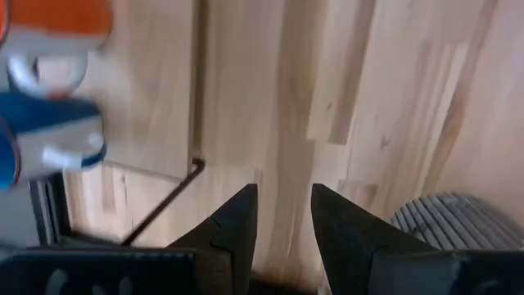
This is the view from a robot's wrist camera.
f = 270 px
Centering the claw on the orange mug at (51, 28) means moving it 17.7 centimetres left and 7.5 centimetres up.
Measured sideways from the fingers, the position of the blue mug at (51, 134) is 20.0 centimetres left.
In the photo, the handle at (62, 159) is found to the left of the gripper.
The remaining forward travel before the fingers are even with the blue mug at (51, 134) is 12.7 centimetres.
